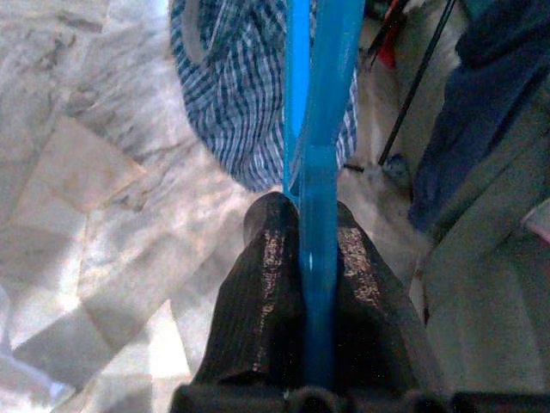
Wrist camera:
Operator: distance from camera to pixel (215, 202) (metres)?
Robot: The camera is 0.931 m from pixel (215, 202).
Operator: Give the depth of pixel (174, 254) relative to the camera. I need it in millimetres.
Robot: About 825 mm.
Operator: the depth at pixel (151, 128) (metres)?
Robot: It's about 1.036 m away.
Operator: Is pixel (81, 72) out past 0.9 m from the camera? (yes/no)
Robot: Yes
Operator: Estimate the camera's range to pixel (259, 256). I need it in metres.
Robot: It's 0.064 m away.
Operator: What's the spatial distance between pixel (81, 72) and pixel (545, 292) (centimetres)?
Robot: roughly 131.1 cm
